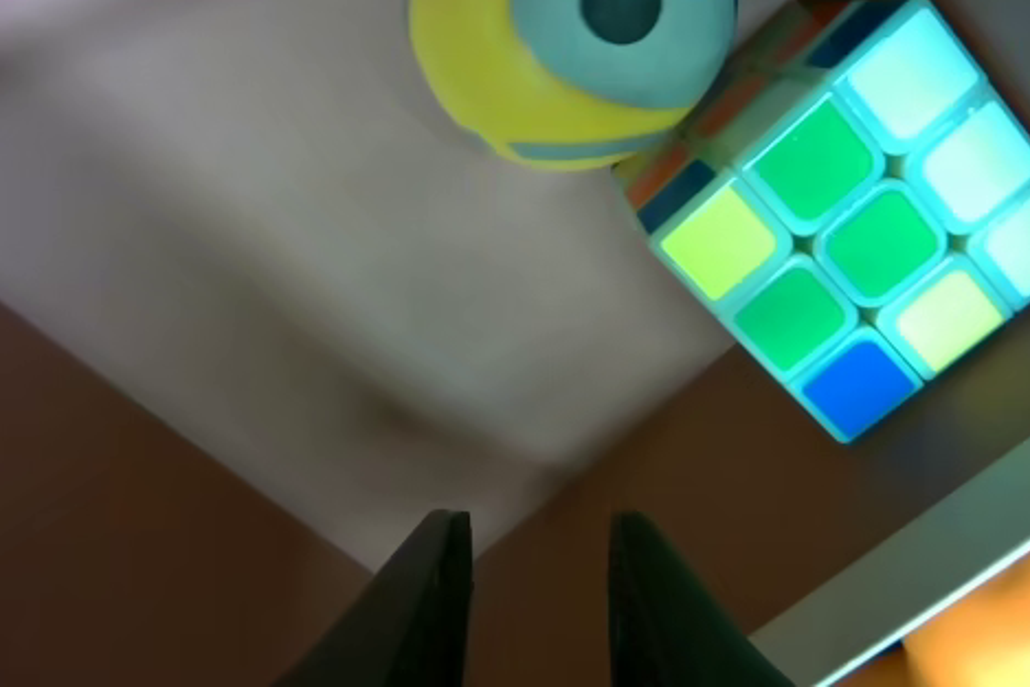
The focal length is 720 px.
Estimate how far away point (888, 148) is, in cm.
11.2
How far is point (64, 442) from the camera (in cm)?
16.6
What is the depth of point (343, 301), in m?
0.18
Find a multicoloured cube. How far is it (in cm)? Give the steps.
Position in the image: (866, 218)
Edge pixels: (711, 309), (992, 90)
Size in pixels = sqrt((992 - 711)**2 + (309 - 90)**2) = 356 px
True size ~ 5.4 cm
Distance from the camera = focal length * true size / size in pixels = 720 * 5.4 / 356 = 10.9 cm
